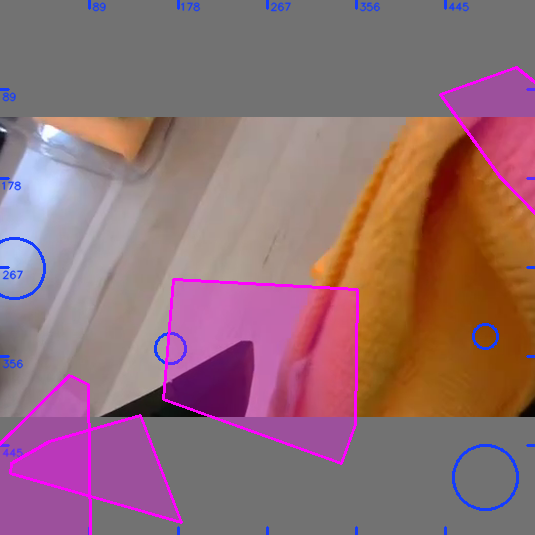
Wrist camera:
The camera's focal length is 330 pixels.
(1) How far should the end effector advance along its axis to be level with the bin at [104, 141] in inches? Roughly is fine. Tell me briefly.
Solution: About 8in along the axis.
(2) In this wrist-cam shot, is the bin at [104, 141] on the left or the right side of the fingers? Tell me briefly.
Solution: My answer: left.
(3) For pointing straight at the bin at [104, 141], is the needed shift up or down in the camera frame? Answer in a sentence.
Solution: The answer is up.
